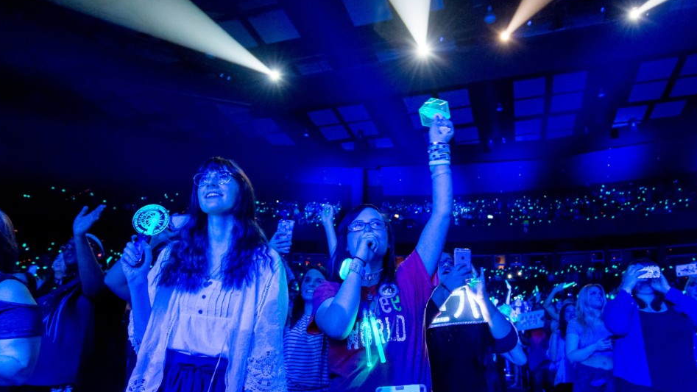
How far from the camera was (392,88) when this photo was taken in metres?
9.59

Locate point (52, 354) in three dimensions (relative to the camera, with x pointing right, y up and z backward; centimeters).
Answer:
(-193, -103, -327)

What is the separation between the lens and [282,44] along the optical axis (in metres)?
9.59

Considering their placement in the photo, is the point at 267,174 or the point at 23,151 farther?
the point at 267,174

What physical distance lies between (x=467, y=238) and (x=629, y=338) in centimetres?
1416

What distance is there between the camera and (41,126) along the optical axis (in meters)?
8.53

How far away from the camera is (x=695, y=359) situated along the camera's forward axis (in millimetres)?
3716

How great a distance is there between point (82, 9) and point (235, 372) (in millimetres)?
7268

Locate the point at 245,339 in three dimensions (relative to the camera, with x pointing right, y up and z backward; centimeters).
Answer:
(-38, -53, -184)

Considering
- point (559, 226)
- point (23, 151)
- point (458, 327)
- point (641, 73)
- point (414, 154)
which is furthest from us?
point (559, 226)

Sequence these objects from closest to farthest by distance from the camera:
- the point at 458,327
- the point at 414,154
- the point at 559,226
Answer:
1. the point at 458,327
2. the point at 414,154
3. the point at 559,226

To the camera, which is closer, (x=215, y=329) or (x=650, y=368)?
(x=215, y=329)

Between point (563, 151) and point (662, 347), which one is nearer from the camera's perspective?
point (662, 347)

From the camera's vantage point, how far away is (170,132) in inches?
508

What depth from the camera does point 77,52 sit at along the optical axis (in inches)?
309

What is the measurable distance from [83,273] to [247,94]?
7.16 meters

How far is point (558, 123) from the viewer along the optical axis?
544 inches

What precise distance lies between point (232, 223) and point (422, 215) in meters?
16.3

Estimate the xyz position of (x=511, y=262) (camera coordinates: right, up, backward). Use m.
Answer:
(6.26, -2.58, -19.06)

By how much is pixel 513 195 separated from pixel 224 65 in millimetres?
12979

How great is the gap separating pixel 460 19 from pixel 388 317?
7528mm

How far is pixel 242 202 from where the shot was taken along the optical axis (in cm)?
224

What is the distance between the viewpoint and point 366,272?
2.20m
